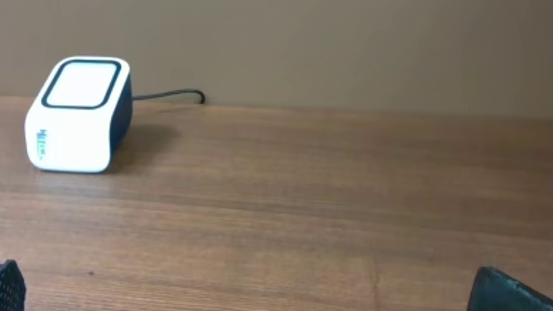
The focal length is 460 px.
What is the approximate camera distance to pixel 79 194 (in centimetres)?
43.9

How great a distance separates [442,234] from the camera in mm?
411

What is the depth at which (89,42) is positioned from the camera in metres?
0.60

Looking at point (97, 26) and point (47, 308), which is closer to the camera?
point (47, 308)

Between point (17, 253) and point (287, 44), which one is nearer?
point (17, 253)

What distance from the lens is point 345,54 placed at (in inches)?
23.33

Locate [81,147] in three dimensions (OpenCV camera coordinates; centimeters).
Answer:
(-19.7, -0.8, 45.6)

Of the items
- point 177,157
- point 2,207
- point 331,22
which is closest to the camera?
point 2,207

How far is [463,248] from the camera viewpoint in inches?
15.59

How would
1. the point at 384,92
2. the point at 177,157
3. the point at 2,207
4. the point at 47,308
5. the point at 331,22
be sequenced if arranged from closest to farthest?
the point at 47,308, the point at 2,207, the point at 177,157, the point at 331,22, the point at 384,92

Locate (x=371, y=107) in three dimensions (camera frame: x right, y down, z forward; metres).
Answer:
(0.127, -0.065, 0.630)

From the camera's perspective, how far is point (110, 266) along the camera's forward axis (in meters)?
0.36

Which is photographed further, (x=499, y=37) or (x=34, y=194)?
(x=499, y=37)

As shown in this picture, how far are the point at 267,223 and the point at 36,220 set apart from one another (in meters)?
0.20

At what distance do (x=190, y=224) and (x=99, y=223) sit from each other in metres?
0.08

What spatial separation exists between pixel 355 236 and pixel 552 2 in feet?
1.27

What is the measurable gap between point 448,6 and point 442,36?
1.46 inches

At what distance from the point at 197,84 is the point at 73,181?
228mm

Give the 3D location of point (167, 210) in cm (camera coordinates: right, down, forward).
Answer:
(-10.1, 5.0, 42.5)

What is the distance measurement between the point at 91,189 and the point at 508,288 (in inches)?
16.76

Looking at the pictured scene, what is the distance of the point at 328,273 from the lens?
1.198ft

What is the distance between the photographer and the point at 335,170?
49.6cm

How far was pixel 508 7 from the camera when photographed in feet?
1.82
